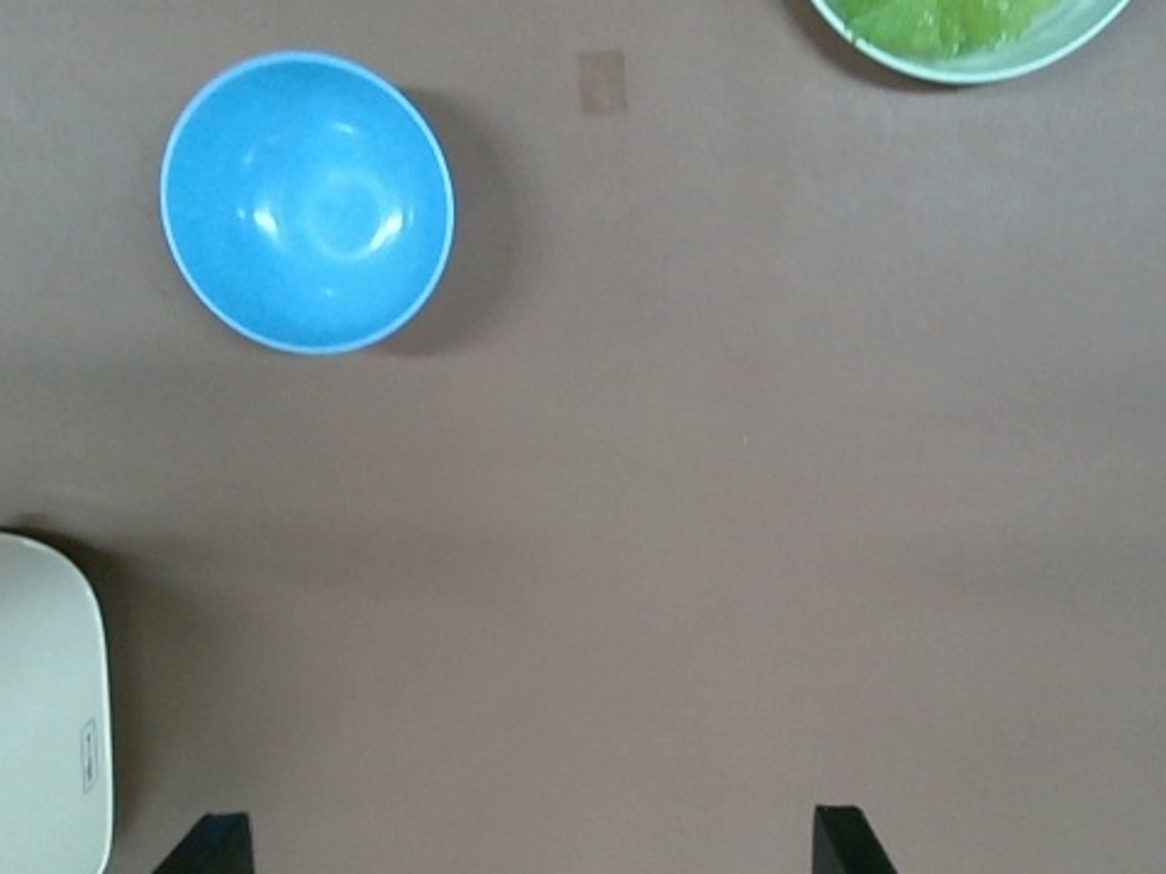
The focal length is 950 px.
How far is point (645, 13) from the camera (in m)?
0.47
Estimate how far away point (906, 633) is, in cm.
55.5
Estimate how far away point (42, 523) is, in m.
0.53
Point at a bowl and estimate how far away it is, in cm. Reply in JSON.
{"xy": [306, 176], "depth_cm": 47.2}
